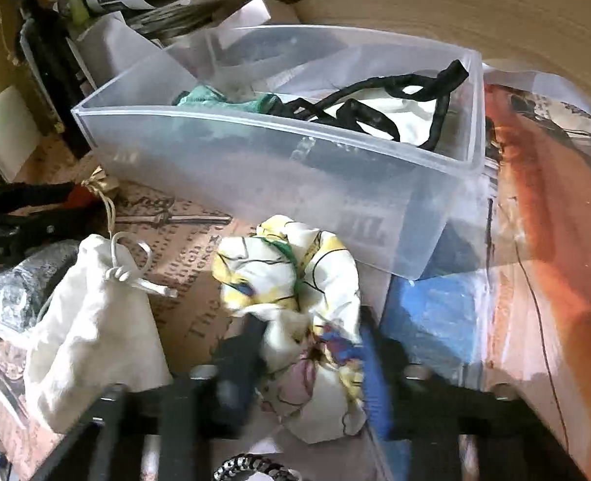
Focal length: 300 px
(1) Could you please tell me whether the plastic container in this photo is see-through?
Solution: Yes, the plastic container is see-through.
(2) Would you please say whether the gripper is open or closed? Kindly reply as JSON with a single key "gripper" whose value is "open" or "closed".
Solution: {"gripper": "open"}
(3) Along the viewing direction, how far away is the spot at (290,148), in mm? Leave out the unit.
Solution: 108
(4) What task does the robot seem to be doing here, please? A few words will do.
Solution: Picking up a crumpled cloth
